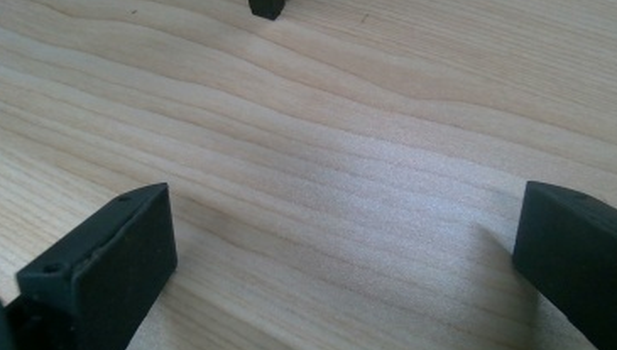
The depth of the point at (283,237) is 12.5 centimetres.
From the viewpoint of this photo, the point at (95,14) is 17.2 centimetres away.
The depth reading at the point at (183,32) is 16.5 centimetres.
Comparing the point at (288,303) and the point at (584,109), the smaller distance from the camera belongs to the point at (288,303).
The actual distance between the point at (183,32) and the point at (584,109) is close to 17.3 centimetres.
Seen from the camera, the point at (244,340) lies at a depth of 11.1 centimetres.
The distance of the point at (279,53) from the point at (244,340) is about 11.5 centimetres.
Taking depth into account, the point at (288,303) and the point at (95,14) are 16.1 centimetres apart.
